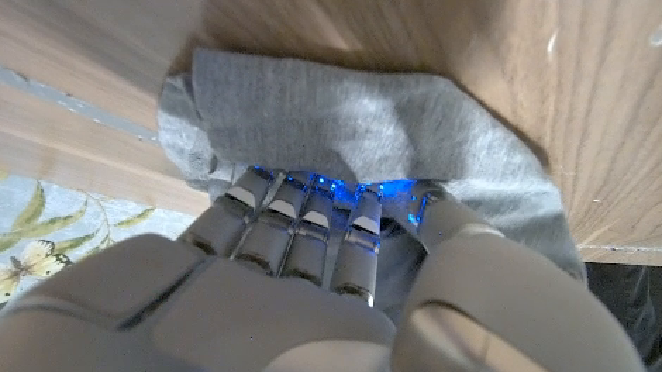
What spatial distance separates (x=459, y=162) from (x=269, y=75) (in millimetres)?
78

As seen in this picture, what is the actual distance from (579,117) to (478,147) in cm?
5.6

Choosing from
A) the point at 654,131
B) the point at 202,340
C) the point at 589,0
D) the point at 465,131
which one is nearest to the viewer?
the point at 202,340

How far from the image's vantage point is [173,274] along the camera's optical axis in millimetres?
66

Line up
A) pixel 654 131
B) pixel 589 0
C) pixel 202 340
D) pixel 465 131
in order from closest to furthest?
pixel 202 340, pixel 589 0, pixel 465 131, pixel 654 131

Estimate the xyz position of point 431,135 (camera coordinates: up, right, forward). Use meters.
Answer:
(0.017, 0.037, 0.118)

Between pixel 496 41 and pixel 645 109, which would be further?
pixel 645 109

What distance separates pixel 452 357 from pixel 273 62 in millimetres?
91

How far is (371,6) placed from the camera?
3.65 inches

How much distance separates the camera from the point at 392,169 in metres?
0.12

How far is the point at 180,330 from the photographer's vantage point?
5.7 cm

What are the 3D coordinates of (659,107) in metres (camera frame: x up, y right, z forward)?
(0.029, 0.134, 0.131)

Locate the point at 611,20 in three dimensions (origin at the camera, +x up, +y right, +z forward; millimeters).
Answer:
(44, 81, 94)

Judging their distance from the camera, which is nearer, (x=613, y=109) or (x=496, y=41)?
(x=496, y=41)

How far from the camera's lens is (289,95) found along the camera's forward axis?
0.355ft

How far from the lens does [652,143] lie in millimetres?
157

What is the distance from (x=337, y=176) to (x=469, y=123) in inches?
2.09

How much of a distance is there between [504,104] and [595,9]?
1.68 inches

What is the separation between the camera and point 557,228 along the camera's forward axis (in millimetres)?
156

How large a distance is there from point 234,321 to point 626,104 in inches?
6.47

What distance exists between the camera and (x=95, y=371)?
0.05m

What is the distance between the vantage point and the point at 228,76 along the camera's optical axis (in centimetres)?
10.6

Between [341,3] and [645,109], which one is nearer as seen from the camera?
[341,3]
